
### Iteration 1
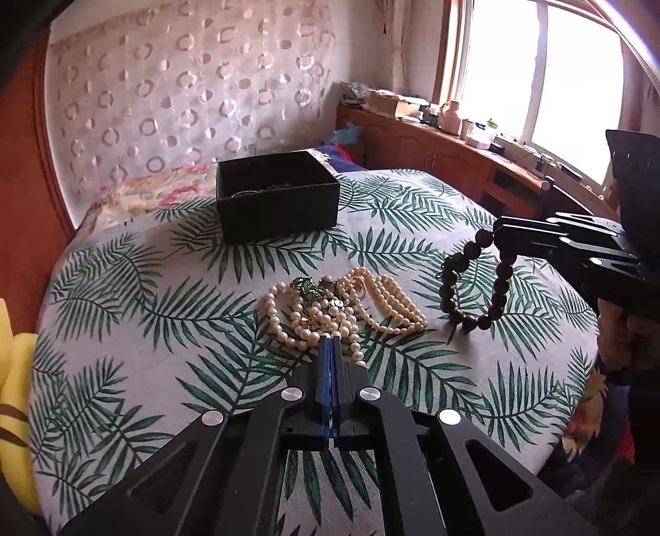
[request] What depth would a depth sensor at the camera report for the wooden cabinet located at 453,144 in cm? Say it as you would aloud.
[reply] One hundred fifteen centimetres.
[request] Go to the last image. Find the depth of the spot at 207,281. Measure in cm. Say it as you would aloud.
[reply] Twenty-two centimetres.

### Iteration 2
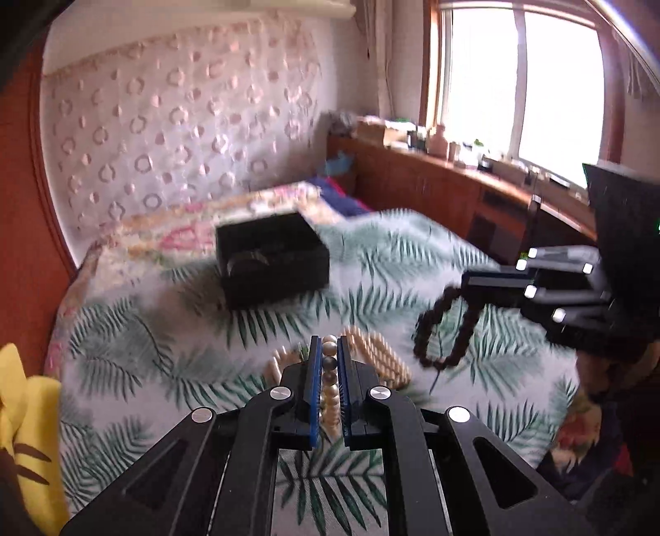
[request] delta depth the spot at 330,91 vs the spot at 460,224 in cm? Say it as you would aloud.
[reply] Fifty-one centimetres.
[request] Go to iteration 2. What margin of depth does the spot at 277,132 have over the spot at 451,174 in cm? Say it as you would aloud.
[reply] Sixty centimetres.
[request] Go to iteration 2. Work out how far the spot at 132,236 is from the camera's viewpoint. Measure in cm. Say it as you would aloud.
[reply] Ninety-five centimetres.

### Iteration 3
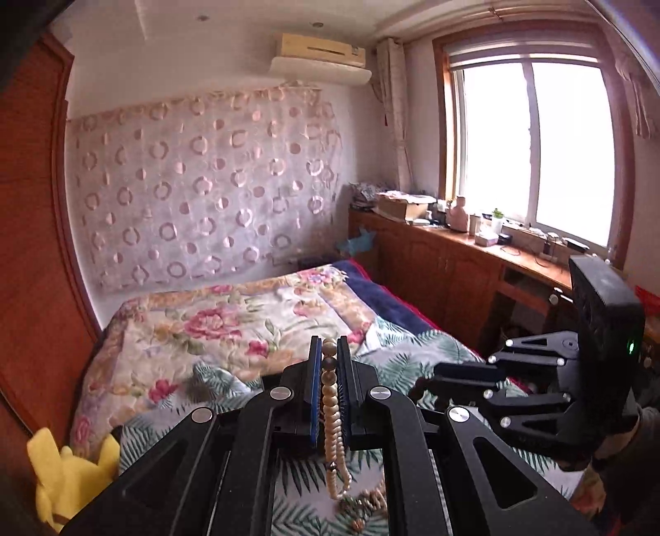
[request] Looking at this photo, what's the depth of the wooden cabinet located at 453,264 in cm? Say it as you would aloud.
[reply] One hundred forty-one centimetres.
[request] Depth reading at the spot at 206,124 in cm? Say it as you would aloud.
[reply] One hundred forty-eight centimetres.
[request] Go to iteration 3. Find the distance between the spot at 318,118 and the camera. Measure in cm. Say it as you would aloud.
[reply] One hundred eighty-four centimetres.
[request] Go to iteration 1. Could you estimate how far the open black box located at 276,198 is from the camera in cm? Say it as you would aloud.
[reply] Twenty-three centimetres.
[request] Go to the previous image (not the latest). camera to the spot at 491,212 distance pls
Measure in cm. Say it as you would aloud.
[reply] One hundred eight centimetres.
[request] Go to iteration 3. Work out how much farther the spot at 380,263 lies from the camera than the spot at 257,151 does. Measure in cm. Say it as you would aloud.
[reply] Thirty centimetres.
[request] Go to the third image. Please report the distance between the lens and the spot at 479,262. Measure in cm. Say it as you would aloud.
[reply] One hundred twenty-four centimetres.
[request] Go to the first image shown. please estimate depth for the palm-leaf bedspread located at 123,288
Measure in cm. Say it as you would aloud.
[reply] Twenty centimetres.
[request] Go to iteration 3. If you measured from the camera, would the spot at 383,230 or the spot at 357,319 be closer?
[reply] The spot at 357,319.
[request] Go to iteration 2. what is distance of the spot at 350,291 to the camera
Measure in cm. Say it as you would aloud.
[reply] Thirty-two centimetres.
